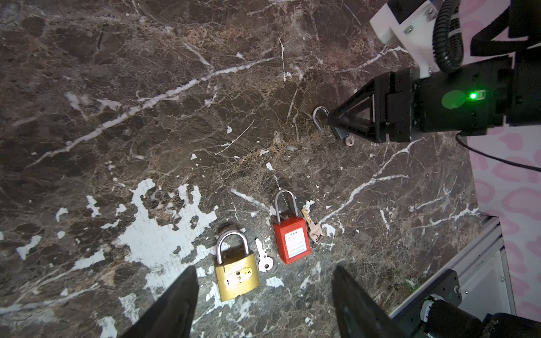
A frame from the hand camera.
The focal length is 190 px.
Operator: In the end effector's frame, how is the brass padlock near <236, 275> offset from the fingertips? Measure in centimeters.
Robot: 2.9 to the left, then 11.4 down, then 8.4 forward
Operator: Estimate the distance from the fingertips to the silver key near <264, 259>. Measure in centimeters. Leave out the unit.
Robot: 16.6
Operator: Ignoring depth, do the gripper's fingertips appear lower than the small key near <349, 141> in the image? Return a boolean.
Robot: True
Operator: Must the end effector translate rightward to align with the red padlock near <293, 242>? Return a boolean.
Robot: True
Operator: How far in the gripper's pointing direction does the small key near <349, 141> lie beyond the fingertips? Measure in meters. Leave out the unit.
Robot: 0.226
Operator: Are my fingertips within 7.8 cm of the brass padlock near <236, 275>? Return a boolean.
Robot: False
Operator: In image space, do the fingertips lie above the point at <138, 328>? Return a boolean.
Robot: True
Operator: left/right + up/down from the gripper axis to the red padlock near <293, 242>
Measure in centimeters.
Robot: 4.1 to the right, then 10.1 down
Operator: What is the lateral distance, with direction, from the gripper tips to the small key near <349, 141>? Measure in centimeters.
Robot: 14.2 to the right
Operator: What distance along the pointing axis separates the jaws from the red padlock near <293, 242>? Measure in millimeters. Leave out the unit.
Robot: 115
